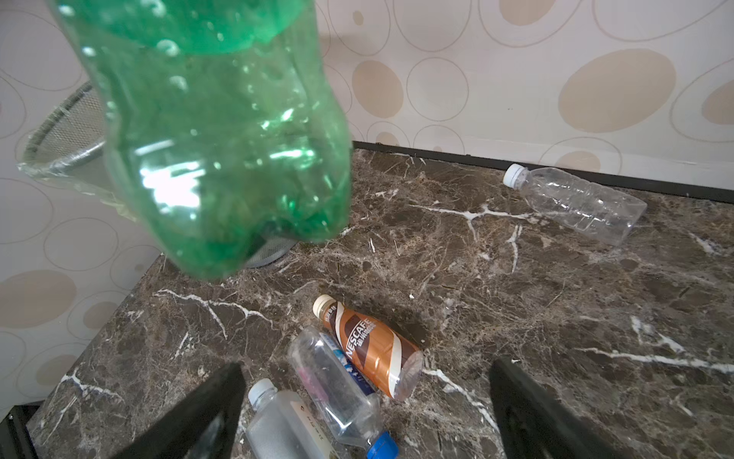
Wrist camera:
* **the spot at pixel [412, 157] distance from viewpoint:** 49.9 centimeters.
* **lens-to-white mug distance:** Not in the image.
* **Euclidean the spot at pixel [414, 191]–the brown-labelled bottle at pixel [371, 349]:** 26.5 centimeters.
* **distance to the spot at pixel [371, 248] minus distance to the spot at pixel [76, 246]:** -8.5 centimeters.
